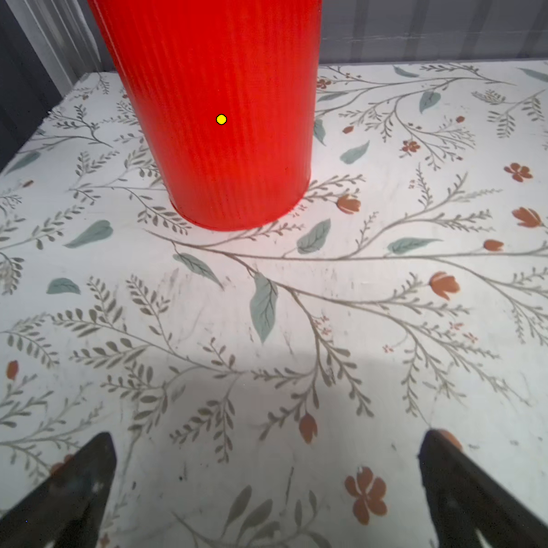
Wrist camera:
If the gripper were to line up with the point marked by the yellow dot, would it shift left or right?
left
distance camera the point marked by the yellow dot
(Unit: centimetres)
14.3
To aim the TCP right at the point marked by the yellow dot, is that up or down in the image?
up
